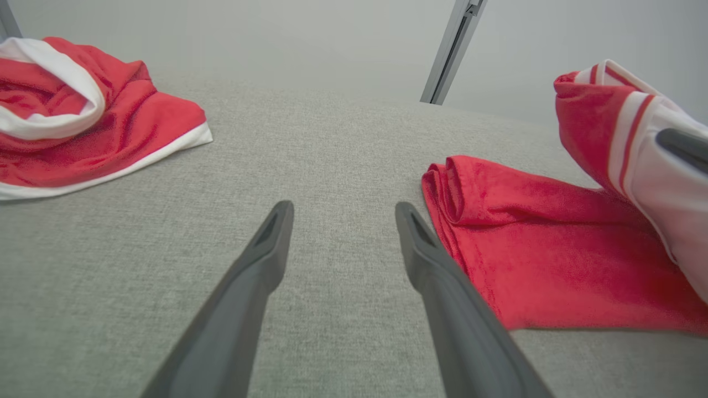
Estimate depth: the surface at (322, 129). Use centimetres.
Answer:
roughly 27.4 cm
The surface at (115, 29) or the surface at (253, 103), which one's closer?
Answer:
the surface at (253, 103)
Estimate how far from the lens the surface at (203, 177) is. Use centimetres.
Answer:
roughly 19.4 cm
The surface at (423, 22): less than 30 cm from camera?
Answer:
no
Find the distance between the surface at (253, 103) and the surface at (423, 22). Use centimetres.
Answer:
roughly 50.5 cm
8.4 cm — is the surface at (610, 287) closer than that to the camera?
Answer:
no
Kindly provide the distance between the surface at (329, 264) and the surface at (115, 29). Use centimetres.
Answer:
roughly 80.4 cm
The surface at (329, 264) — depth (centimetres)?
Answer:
roughly 16.1 cm
